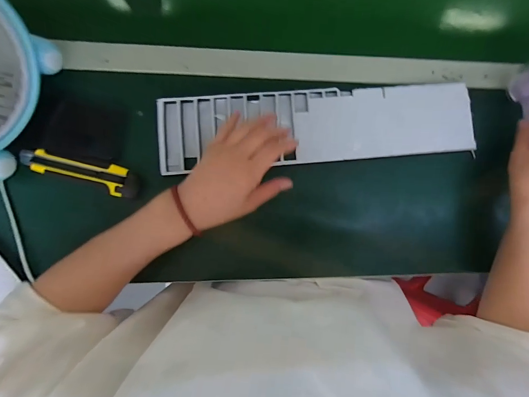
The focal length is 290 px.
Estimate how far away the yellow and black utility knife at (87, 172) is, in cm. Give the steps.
Edges: (20, 151), (139, 188)
Real span parallel to the image plane ≈ 16.7 cm
Span in the image = sqrt((139 - 20)^2 + (188 - 151)^2) = 125 px
Depth = focal length * real span / span in the image = 290 * 16.7 / 125 = 38.7 cm
